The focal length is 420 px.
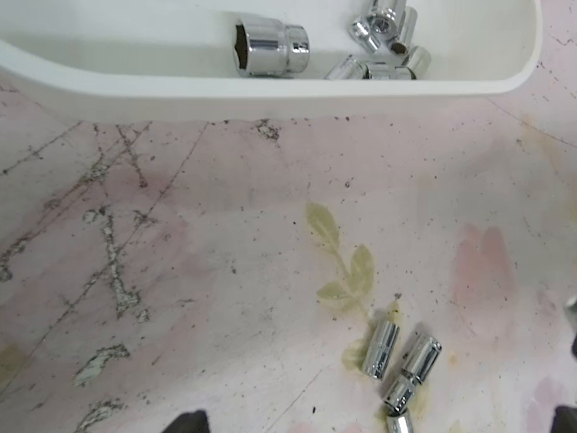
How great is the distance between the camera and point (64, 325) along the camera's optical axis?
177 mm

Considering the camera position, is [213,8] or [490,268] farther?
[490,268]

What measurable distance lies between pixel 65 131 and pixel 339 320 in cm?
13.7

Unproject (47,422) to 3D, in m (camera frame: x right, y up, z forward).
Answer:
(-0.080, -0.066, 0.171)

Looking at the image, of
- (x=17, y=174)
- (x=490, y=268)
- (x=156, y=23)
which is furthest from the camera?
(x=490, y=268)

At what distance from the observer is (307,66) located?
0.724 ft

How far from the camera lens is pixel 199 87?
13.1 centimetres

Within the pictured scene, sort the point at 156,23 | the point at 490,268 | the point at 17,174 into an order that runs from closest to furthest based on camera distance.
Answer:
the point at 17,174 < the point at 156,23 < the point at 490,268

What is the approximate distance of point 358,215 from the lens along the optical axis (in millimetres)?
221

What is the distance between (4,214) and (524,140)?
0.288m

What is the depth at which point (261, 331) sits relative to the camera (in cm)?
19.8

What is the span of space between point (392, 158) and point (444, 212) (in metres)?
0.046

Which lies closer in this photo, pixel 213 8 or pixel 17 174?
pixel 17 174

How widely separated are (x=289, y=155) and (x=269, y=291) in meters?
0.062

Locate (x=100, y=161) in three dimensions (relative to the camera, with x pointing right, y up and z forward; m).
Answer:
(-0.071, 0.021, 0.188)

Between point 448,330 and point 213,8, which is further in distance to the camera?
point 448,330

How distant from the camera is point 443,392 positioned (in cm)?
22.2

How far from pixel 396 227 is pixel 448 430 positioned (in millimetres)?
107

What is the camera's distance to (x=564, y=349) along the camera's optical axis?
0.259 m

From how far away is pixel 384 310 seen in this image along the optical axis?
219mm

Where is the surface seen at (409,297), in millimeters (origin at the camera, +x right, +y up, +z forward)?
(67, -41, 224)

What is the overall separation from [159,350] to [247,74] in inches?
4.68

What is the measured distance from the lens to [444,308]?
231 mm
